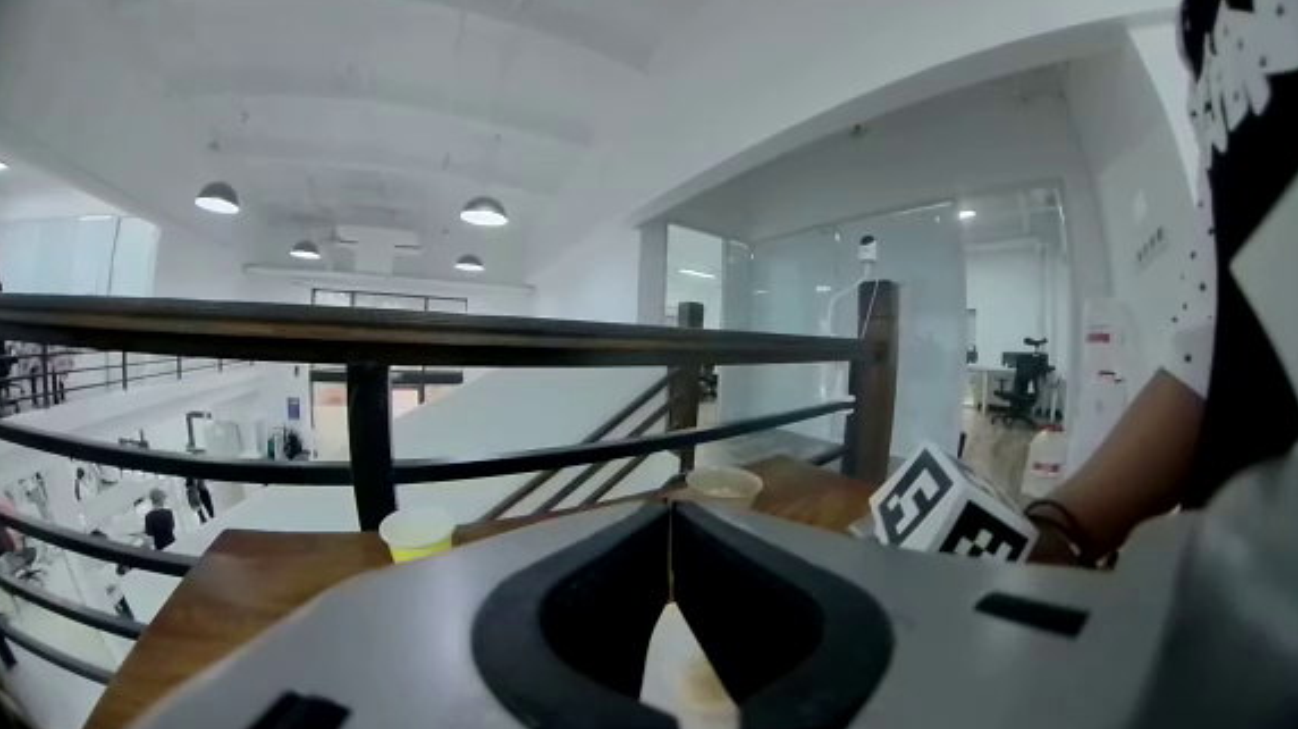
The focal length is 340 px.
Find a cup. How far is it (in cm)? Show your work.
Location: (715, 484)
Edge pixels: (686, 479), (758, 492)
Span in the image = √((758 − 686)² + (492 − 479)²) = 73 px
Actual span ≈ 11.5 cm
Depth = focal length × actual span / span in the image = 340 × 11.5 / 73 = 53.6 cm
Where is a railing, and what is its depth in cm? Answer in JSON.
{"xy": [366, 339], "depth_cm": 38.5}
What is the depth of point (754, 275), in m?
4.49
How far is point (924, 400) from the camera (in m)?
2.71
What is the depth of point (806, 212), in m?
3.64
